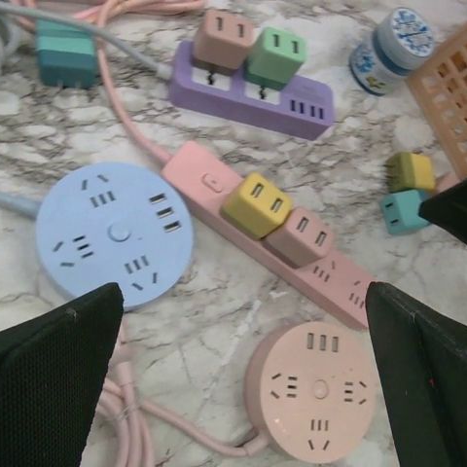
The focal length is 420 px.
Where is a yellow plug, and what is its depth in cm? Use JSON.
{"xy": [256, 208], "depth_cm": 30.4}
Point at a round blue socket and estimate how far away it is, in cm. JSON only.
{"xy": [113, 216], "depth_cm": 30.1}
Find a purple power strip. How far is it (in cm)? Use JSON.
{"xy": [293, 111], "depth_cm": 39.6}
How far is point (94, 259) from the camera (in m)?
0.29
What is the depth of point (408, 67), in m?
0.45
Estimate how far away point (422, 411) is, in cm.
10.1
